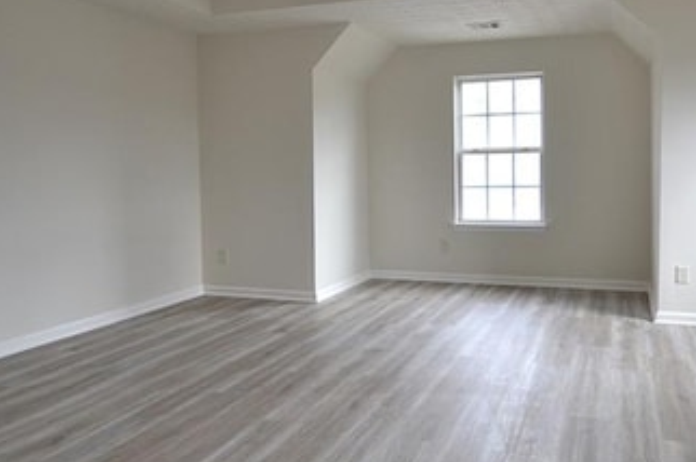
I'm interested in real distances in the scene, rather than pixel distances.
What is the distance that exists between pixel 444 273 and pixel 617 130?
227 cm

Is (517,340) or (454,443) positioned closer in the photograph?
(454,443)

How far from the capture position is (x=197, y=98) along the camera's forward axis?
5725mm

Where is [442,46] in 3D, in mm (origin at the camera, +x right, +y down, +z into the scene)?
(1000, -1942, 6047)

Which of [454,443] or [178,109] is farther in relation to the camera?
[178,109]

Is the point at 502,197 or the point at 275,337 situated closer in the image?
the point at 275,337

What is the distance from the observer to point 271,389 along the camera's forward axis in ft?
11.0

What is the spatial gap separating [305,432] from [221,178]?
11.2 ft

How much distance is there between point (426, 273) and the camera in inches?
253

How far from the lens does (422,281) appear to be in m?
6.35

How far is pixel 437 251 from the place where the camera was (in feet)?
20.8

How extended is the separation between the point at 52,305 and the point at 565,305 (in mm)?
3998

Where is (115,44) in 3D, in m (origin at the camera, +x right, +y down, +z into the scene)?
(-1.81, -1.49, 4.81)

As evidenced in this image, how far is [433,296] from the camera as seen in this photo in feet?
18.4

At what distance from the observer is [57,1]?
4313mm

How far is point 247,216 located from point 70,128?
1.71 metres

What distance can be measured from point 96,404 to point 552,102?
465 centimetres

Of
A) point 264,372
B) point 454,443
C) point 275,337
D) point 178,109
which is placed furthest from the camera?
point 178,109

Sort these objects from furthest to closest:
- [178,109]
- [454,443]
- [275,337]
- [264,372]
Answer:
[178,109] > [275,337] > [264,372] > [454,443]

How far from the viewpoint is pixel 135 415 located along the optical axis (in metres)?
3.08

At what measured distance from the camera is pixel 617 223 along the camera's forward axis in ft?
18.3

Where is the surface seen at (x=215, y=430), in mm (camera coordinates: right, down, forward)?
(-590, 903, 2874)

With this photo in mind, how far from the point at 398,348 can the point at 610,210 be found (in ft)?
9.44
